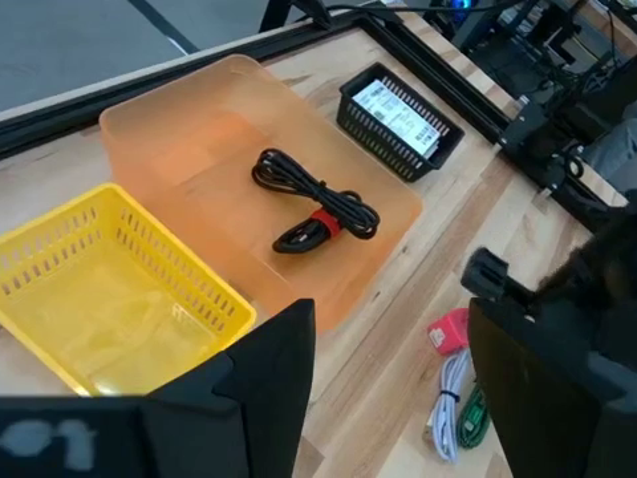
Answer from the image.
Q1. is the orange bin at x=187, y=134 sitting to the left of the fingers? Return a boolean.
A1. true

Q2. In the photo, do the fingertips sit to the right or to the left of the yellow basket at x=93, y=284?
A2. right

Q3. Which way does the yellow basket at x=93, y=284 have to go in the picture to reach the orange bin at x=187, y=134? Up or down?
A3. up

